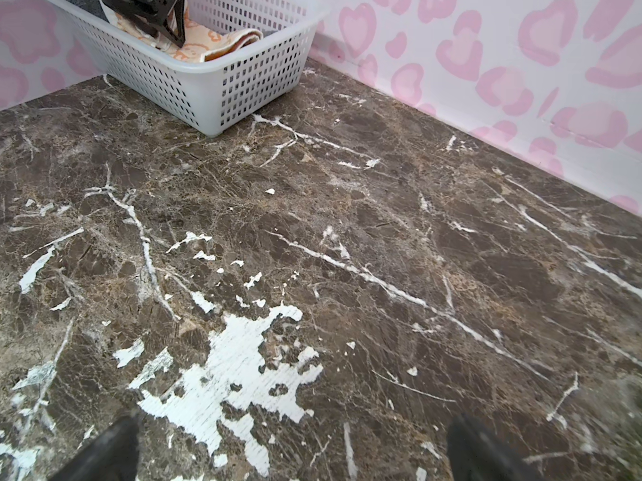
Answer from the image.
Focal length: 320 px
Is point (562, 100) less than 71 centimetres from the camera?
Yes.
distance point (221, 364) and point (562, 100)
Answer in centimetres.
50.2 centimetres.
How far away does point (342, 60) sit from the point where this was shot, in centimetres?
59.2 centimetres.
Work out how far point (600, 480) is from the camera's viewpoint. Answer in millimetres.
236 millimetres.
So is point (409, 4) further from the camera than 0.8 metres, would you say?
No.
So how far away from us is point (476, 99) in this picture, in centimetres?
49.7 centimetres.
